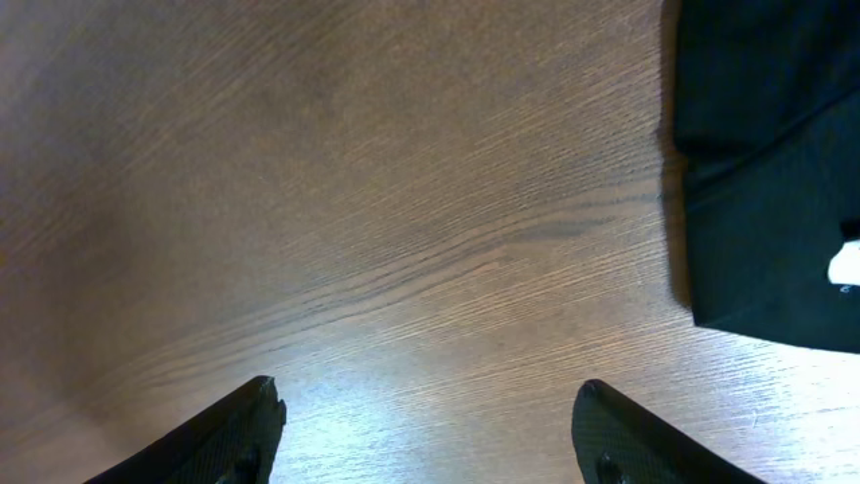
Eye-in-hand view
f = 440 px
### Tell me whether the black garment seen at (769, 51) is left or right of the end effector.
Right.

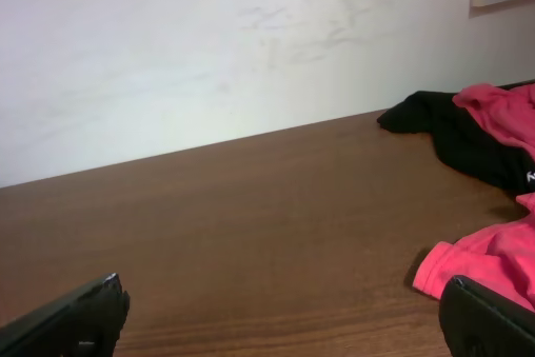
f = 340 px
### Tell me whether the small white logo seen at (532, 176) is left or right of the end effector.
Right.

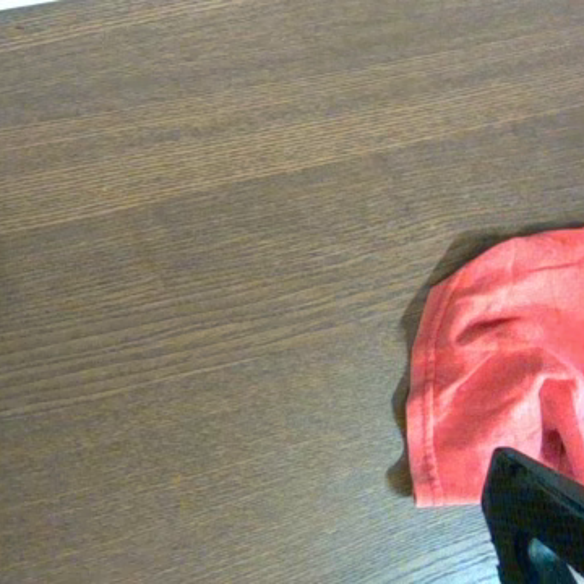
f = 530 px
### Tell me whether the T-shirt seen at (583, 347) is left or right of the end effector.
Right.

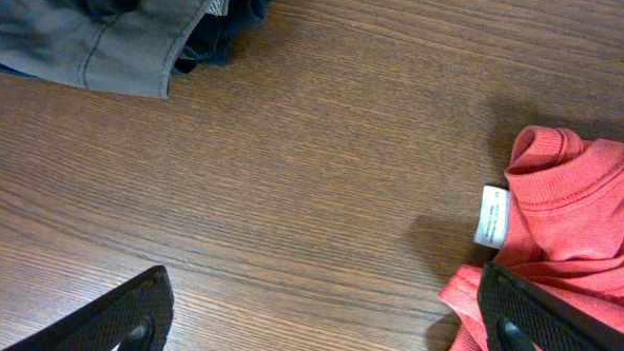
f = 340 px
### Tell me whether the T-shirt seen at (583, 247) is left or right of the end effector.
Right.

